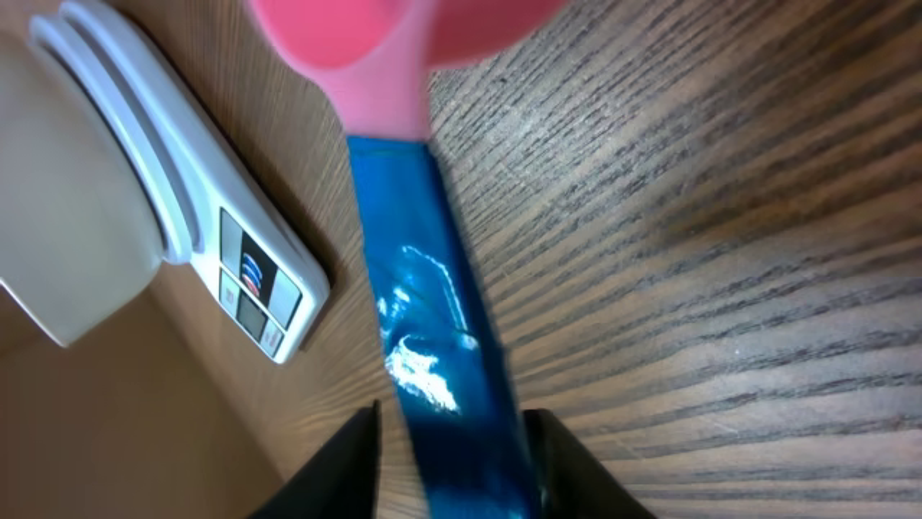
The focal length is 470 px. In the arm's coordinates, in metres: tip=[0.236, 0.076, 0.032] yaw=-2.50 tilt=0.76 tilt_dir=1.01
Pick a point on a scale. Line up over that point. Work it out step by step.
Scale: at (225, 231)
Going straight down, the gripper lands at: (574, 308)
Error right in the picture ≈ -0.174 m
Error up in the picture ≈ -0.045 m, after correcting for the viewing angle (in raw pixels, the point is above the landing spot)
Picture right, in the arm's axes = (cos(yaw), sin(yaw)) = (cos(-2.50), sin(-2.50)) = (-0.801, -0.598)
Picture up, in the arm's axes = (-sin(yaw), cos(yaw)) = (0.598, -0.801)
Move = error right × picture right + error up × picture up = -0.174 × (-0.801, -0.598) + (-0.045) × (0.598, -0.801) = (0.112, 0.140) m
New position = tip + move = (0.236, 0.076) + (0.112, 0.140) = (0.348, 0.216) m
Length of the move = √(0.112² + 0.140²) = 0.179 m
Lined up before the move (within 0.02 m)? 0.179 ≥ 0.02, so no
